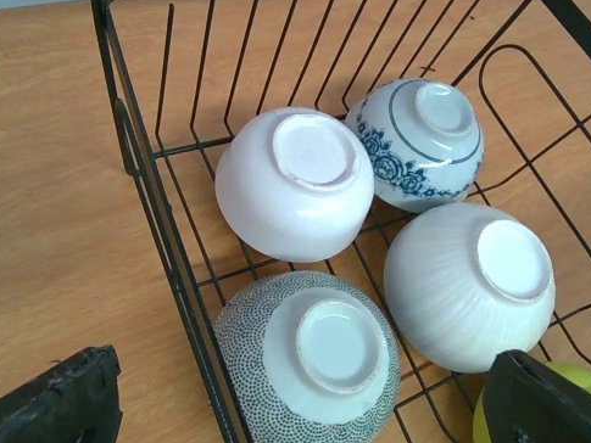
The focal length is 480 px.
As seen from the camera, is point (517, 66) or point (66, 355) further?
point (517, 66)

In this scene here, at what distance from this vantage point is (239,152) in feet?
0.98

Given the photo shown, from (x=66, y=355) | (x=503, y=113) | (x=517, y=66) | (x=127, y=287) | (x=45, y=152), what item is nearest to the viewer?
(x=66, y=355)

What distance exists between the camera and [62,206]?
1.039 ft

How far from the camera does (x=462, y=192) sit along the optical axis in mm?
355

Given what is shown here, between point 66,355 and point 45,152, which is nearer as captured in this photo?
point 66,355

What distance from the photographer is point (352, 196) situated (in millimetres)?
301

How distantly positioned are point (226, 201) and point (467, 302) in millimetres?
161

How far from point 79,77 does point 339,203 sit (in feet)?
0.75

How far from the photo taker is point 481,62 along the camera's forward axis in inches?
20.36

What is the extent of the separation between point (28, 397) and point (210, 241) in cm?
26.6

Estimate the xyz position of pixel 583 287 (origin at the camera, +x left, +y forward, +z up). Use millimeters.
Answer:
(-252, 414, -58)

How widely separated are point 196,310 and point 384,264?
22.1 centimetres

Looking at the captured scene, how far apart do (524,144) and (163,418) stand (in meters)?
0.41

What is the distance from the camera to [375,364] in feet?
0.81

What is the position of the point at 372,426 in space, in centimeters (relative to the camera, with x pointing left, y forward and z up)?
(-4.0, 25.0, -10.7)

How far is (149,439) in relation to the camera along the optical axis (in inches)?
10.76

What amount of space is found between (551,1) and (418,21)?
0.20 metres

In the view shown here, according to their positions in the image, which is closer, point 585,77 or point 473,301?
point 473,301

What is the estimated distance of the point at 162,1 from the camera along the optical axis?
42.2 centimetres

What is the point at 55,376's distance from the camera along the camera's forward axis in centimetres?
7.8

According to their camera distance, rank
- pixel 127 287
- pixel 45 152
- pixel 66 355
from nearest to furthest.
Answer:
pixel 66 355 < pixel 127 287 < pixel 45 152

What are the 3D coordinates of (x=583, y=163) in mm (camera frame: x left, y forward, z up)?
(-300, 490, 60)
